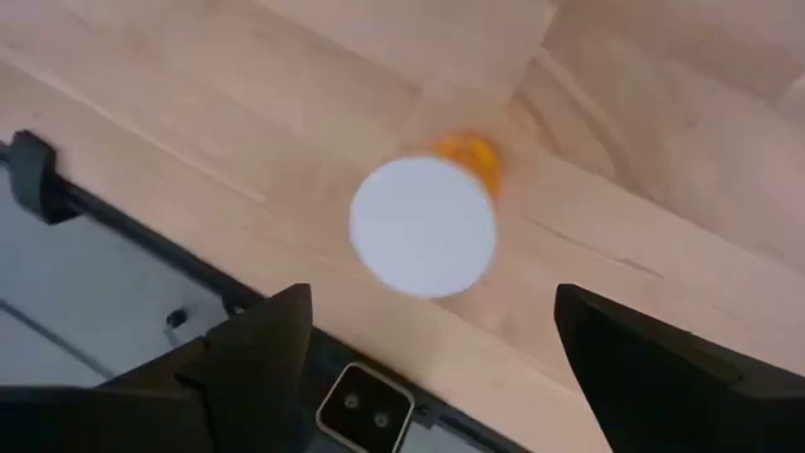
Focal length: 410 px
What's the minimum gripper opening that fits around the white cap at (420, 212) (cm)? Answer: About 4.3cm, judging by the image.
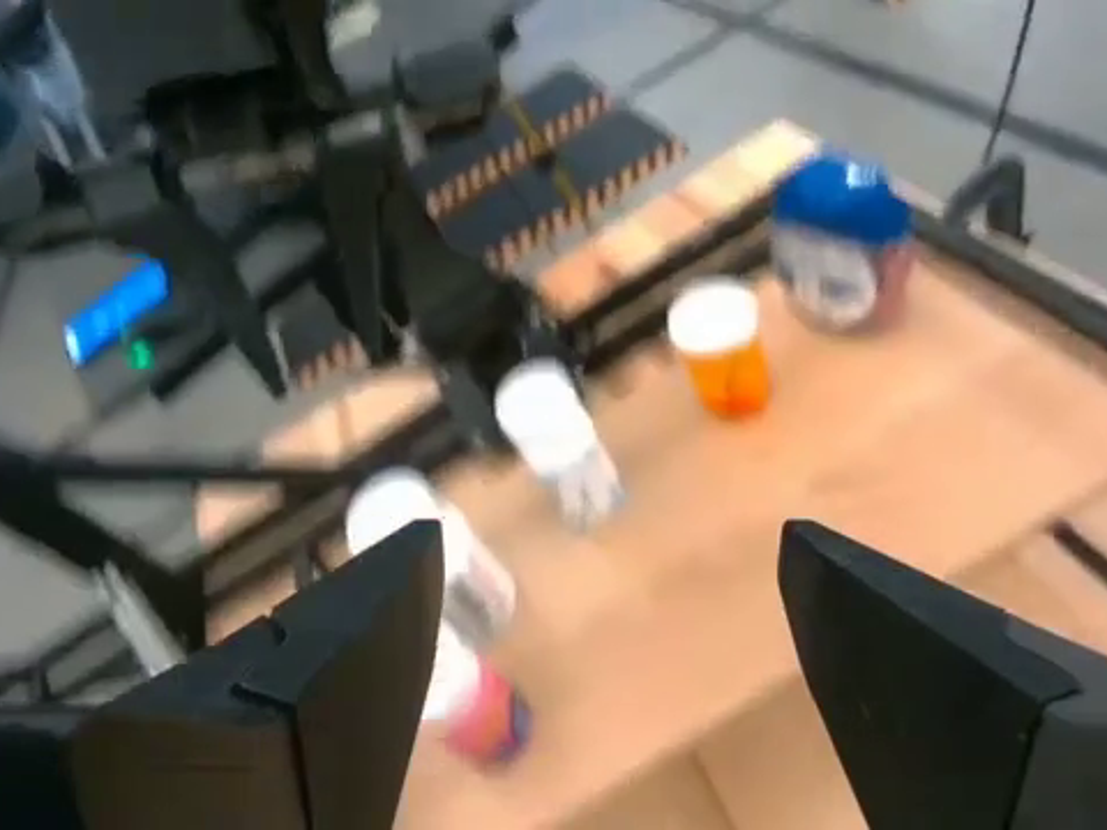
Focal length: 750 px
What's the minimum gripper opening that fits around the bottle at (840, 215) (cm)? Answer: About 6.7cm, judging by the image.
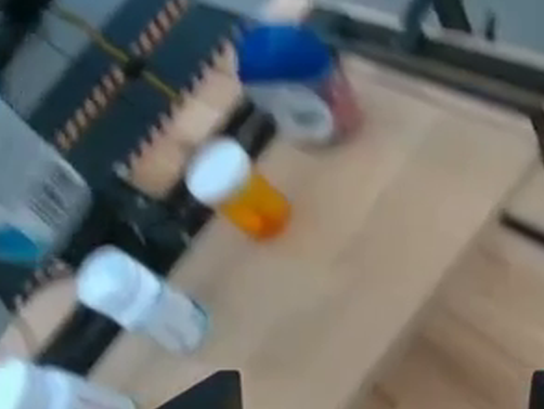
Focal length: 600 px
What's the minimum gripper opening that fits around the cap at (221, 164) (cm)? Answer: About 4.6cm, judging by the image.
